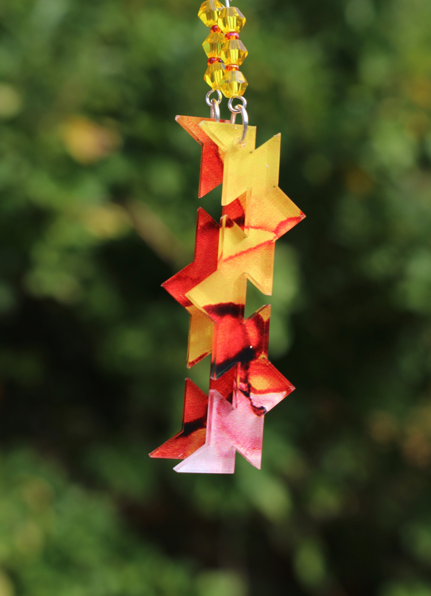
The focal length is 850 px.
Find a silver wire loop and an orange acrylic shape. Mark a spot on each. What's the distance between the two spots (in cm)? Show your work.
Silver wire loop: at (244, 120), depth ≈ 13.4 cm
Orange acrylic shape: at (228, 301), depth ≈ 13.6 cm
Gap in the image plane ≈ 2.9 cm
Depth gap = 13.6 - 13.4 = 0.2 cm
Total distance = sqrt(gap in the image plane^2 + depth gap^2) = sqrt(2.9^2 + 0.2^2) = 2.9 cm
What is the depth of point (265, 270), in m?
0.139
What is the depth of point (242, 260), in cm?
13.7
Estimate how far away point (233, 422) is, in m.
0.137
